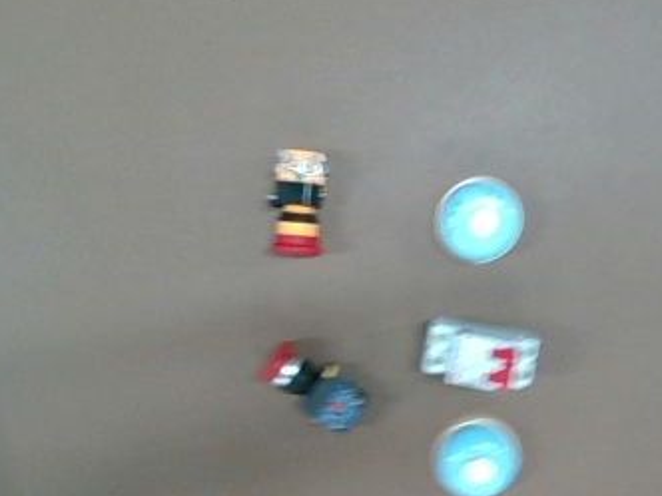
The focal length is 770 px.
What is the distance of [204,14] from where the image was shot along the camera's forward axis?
601mm

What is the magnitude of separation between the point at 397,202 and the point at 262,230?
0.106 m

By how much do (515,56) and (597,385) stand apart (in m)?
0.263

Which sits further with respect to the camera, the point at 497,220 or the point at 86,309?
the point at 86,309

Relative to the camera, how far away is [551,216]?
58.3 cm

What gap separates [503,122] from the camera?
1.913 ft

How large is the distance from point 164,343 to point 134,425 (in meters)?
0.071

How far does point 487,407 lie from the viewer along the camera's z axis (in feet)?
1.960

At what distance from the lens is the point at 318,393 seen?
583 millimetres

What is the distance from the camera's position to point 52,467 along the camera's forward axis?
63.6cm

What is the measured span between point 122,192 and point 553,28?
348 mm

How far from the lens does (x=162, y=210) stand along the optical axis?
61.4 centimetres

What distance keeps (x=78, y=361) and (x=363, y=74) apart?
31.4 centimetres

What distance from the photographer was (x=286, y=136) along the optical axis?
60.1 centimetres

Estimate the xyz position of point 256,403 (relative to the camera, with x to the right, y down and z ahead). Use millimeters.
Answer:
(-58, 124, 616)

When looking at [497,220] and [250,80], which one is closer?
[497,220]

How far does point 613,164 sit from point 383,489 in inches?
12.36

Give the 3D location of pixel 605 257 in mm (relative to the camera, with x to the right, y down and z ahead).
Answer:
(213, 7, 580)

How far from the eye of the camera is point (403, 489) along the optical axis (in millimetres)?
609

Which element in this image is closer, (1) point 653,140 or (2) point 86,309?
(1) point 653,140

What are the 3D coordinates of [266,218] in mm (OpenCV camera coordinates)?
(-48, -22, 606)
